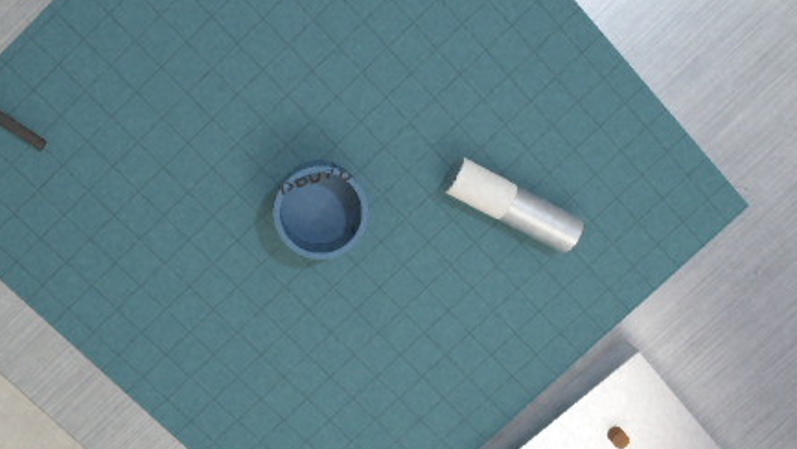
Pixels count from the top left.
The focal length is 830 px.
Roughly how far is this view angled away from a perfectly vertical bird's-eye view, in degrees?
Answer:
Roughly 14 deg
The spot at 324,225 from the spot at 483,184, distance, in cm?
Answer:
Roughly 7.5 centimetres
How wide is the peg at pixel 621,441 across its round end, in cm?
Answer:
Roughly 0.8 centimetres
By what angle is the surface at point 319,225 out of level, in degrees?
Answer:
Roughly 0 deg
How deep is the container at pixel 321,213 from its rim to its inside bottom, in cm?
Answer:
Roughly 2.0 centimetres
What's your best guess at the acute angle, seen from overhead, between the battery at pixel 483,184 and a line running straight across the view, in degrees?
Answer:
Roughly 28 deg
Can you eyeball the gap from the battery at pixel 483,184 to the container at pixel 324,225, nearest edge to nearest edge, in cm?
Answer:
Roughly 3.8 centimetres
